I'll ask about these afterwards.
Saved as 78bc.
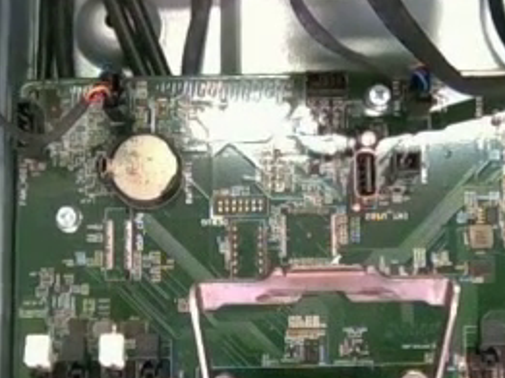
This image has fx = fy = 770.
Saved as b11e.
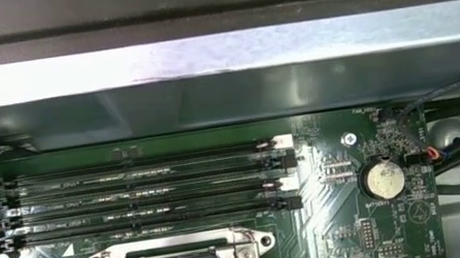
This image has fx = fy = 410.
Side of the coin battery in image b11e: right.
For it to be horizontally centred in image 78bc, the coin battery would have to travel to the right.
